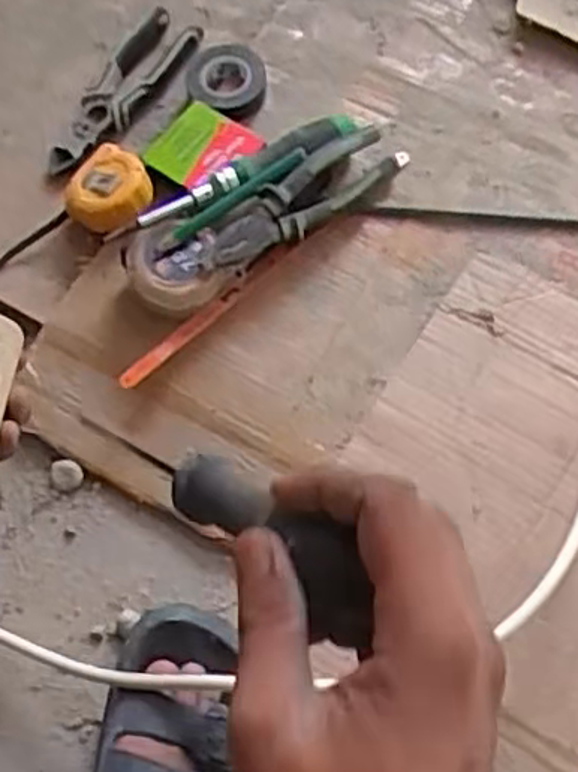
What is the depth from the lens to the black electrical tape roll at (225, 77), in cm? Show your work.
Opposite edges: (185, 81), (267, 81)
True size across the view: about 7.0 cm
Size in the image = 267 - 185 = 82 px
Focal length: about 950 px
Depth = focal length * true size / size in the image = 950 * 7.0 / 82 = 81.1 cm
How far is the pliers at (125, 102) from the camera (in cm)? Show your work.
Opposite edges: (186, 27), (57, 178)
True size across the view: about 17.0 cm
Size in the image = sqrt((186 - 57)^2 + (178 - 27)^2) = 199 px
Depth = focal length * true size / size in the image = 950 * 17.0 / 199 = 81.2 cm
